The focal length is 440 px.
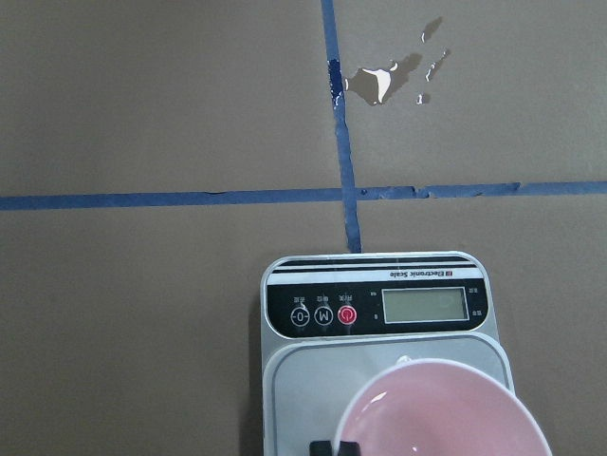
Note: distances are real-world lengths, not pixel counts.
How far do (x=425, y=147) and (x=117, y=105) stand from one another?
233mm

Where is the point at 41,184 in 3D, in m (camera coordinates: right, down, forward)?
(-0.182, -0.032, 0.305)

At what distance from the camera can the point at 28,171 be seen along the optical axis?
0.307 m

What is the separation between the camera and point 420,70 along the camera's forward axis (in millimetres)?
356

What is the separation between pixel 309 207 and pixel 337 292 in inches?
2.67

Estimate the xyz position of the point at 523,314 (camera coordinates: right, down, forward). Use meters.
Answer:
(0.152, 0.058, 0.306)

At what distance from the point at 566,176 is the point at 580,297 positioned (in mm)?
94

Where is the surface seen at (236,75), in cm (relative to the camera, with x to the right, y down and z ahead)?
(-5.2, -12.0, 34.1)

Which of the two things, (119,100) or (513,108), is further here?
(513,108)

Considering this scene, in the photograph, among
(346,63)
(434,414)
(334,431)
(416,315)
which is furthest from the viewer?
(346,63)

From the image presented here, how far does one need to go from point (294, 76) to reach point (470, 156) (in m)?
0.149

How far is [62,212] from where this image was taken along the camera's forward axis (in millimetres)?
300

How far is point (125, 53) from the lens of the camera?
33.9 cm

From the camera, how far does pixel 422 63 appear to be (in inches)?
14.09

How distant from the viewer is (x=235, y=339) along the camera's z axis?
286mm

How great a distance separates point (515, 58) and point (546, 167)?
3.90 inches

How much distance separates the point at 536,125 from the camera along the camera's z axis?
35.0 cm

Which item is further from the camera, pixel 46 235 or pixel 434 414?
pixel 46 235

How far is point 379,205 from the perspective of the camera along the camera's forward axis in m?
0.320

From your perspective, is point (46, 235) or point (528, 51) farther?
point (528, 51)

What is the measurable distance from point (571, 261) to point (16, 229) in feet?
1.276

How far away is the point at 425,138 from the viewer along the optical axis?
13.34 inches

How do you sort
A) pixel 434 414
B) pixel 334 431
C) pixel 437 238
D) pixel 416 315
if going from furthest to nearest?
pixel 437 238 → pixel 416 315 → pixel 334 431 → pixel 434 414
